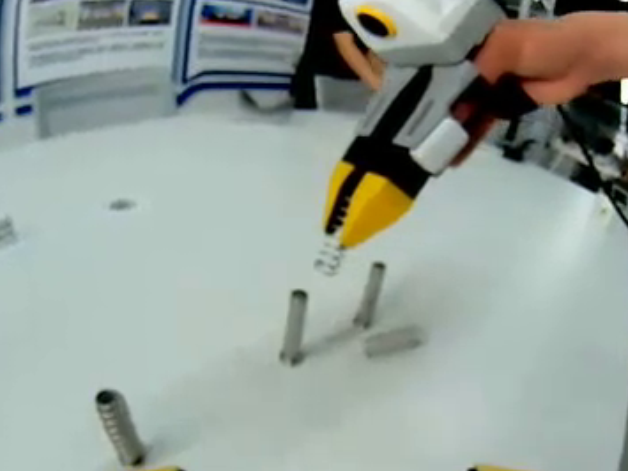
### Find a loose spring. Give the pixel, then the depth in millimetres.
<393, 340>, 278 millimetres

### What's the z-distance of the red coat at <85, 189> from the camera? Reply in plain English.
The camera can't see the red coat from here.

